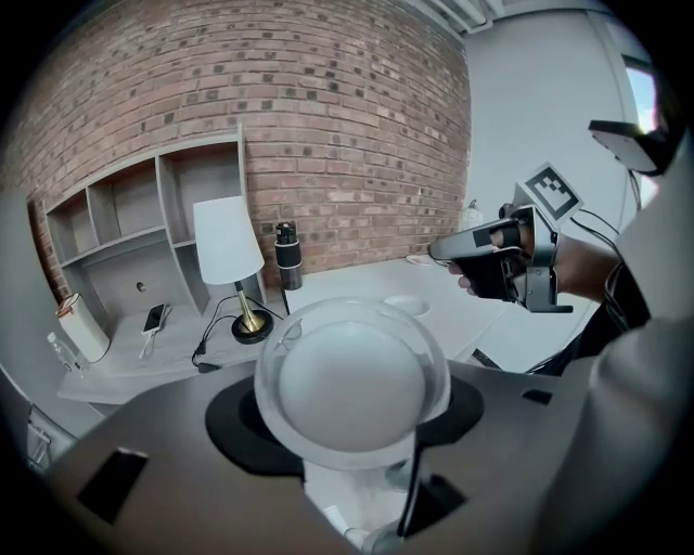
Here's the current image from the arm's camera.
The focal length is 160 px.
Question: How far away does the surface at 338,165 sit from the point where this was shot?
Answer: around 59.4 cm

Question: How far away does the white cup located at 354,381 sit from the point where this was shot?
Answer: around 8.1 cm

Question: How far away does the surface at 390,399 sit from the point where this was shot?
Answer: around 7.0 cm

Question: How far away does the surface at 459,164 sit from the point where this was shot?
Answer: around 86.3 cm

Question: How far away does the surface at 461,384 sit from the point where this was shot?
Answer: around 6.2 cm

